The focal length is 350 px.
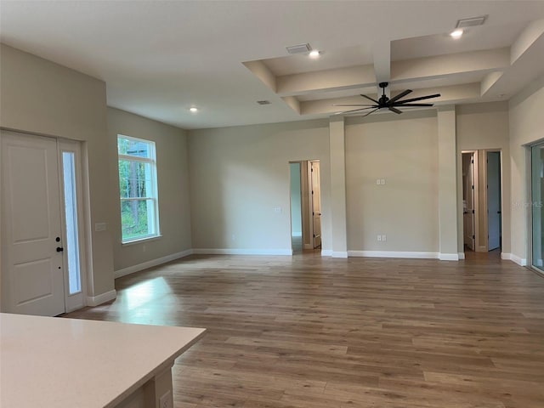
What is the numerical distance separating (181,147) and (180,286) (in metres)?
4.07

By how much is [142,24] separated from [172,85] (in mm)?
1851

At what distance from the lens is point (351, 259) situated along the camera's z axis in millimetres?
7375

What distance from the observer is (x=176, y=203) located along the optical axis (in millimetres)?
8242

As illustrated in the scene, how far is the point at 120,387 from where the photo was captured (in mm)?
1009

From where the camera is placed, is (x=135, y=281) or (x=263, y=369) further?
(x=135, y=281)

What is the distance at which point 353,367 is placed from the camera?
9.30ft

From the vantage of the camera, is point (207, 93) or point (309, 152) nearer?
point (207, 93)

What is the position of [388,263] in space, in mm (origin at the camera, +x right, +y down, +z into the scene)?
(2286, 1172, 6840)

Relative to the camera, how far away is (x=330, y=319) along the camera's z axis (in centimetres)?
394

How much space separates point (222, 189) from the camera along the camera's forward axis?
8641 mm

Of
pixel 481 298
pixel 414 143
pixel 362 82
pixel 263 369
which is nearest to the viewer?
pixel 263 369

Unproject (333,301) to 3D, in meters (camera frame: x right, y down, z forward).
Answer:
(0.81, 1.28, 4.59)

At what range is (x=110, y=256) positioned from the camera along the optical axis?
4984 millimetres

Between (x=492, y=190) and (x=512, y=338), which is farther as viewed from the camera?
(x=492, y=190)

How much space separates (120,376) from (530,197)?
7.01 meters

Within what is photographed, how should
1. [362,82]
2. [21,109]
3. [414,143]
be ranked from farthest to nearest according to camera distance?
1. [414,143]
2. [362,82]
3. [21,109]

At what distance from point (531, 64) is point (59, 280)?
264 inches

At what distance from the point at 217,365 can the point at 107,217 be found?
2.97m

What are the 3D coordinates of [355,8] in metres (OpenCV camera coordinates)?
(0.76, -1.77, 3.16)

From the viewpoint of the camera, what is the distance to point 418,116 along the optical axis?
284 inches

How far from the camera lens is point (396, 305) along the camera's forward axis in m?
4.33

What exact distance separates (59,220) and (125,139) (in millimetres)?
2774
